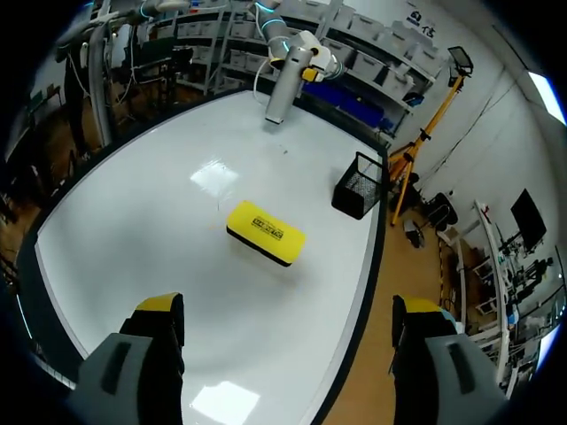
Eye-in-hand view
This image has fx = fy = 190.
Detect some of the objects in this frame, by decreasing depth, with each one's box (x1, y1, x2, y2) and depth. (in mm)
gray storage bin: [222, 76, 244, 90], 1940 mm
yellow tripod: [389, 47, 472, 226], 1590 mm
gray storage bin: [245, 53, 272, 74], 1580 mm
blue storage bin: [303, 82, 346, 106], 1569 mm
blue storage bin: [340, 96, 384, 128], 1511 mm
gray storage bin: [382, 70, 415, 99], 1184 mm
black mesh pen holder: [331, 152, 383, 220], 318 mm
white desk: [35, 92, 378, 425], 192 mm

